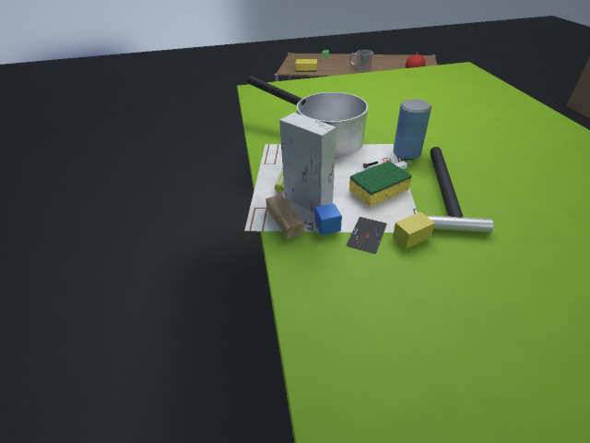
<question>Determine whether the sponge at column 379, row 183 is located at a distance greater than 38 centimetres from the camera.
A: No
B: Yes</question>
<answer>B</answer>
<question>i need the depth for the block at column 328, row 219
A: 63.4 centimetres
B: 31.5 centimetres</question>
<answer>A</answer>
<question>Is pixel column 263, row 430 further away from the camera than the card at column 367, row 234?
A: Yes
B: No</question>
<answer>A</answer>
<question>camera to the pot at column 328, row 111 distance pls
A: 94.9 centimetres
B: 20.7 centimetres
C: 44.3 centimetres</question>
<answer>A</answer>
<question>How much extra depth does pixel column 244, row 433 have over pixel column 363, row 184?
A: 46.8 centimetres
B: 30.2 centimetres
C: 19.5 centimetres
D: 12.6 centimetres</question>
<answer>A</answer>
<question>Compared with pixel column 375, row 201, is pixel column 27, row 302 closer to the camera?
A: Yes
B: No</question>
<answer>B</answer>
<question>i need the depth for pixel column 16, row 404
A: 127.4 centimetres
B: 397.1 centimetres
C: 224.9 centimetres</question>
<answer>A</answer>
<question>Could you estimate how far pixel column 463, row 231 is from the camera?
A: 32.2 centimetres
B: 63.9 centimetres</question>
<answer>B</answer>
